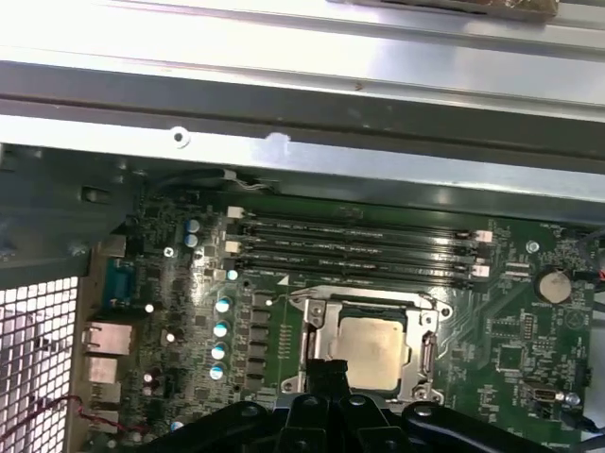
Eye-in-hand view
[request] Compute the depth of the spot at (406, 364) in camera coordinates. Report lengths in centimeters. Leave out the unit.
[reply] 22.8
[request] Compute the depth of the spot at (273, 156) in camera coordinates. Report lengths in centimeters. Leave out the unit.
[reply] 8.6
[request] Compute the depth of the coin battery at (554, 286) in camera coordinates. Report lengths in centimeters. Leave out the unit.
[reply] 23.1
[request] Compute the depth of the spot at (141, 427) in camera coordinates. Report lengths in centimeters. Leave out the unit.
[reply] 22.9
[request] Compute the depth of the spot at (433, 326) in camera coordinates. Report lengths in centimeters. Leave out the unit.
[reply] 23.1
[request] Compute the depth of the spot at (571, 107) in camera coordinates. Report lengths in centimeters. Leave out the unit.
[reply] 26.6
